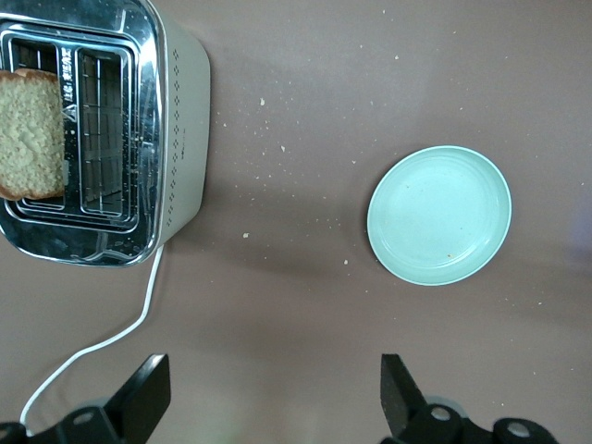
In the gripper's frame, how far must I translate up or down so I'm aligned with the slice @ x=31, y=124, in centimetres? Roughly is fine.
Up: 13 cm.

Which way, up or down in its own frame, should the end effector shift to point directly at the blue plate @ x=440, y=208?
Up.

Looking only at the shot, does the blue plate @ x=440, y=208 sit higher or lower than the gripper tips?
Higher.

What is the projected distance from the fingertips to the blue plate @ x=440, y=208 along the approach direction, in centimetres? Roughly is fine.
35 cm.

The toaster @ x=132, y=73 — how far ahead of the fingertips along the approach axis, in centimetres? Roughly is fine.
14 cm.

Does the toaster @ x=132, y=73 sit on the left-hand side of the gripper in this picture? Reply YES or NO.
YES.

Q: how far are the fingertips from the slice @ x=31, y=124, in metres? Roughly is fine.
0.29 m.

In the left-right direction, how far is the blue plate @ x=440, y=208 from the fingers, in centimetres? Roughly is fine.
Right: 21 cm.

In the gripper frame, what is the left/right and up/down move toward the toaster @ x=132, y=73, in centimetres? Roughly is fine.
Left: 13 cm; up: 17 cm.

